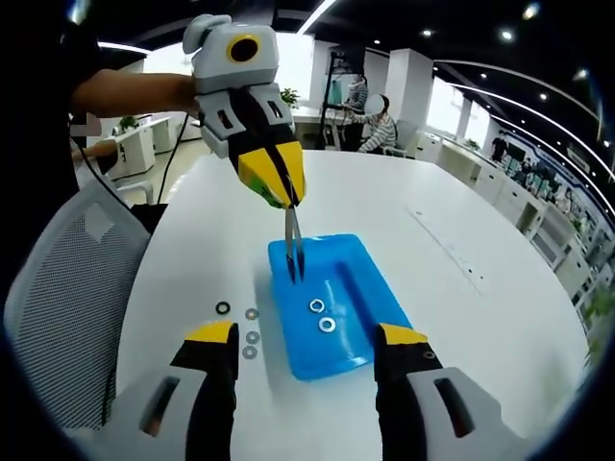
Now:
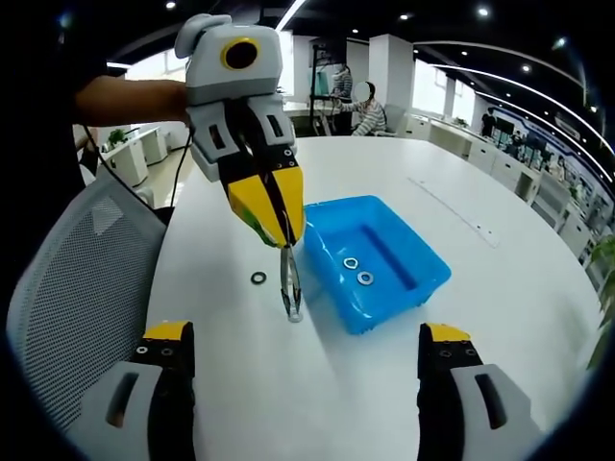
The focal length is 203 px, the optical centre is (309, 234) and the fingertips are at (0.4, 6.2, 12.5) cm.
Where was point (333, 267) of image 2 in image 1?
[297, 308]
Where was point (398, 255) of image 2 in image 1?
[368, 303]
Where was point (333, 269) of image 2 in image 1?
[296, 310]
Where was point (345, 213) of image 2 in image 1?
[322, 250]
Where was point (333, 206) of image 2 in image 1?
[311, 242]
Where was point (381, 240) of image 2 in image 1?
[355, 283]
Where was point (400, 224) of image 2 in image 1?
[374, 273]
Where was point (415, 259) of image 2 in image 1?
[383, 314]
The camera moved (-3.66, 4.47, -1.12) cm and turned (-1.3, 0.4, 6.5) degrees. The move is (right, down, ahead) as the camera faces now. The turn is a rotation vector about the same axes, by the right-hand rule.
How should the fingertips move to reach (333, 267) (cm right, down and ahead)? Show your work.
In image 1: (297, 308)
Lens distortion: too large to triangulate
Depth ≈ 18.8 cm
Right of the camera = (x − centre x) × depth / focal length = (333 − 309) × 18.8 / 203 = 2.2 cm
Down from the camera = (y − centre y) × depth / focal length = (267 − 234) × 18.8 / 203 = 3.1 cm
Offset = (right, down, depth) − fingertips = (2.2, 3.1, 18.8) − (0.4, 6.2, 12.5) = (1.8, -3.1, 6.3) cm
Is that point where the fingertips would close? no
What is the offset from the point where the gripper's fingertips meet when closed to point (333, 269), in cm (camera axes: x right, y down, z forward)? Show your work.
In image 1: (296, 310)
Lens distortion: too large to triangulate
Depth ≈ 18.9 cm
Right of the camera = (x − centre x) × depth / focal length = (333 − 309) × 18.9 / 203 = 2.2 cm
Down from the camera = (y − centre y) × depth / focal length = (269 − 234) × 18.9 / 203 = 3.3 cm
Offset = (right, down, depth) − fingertips = (2.2, 3.3, 18.9) − (0.4, 6.2, 12.5) = (1.8, -2.9, 6.4) cm
Is that point where the fingertips would close? no
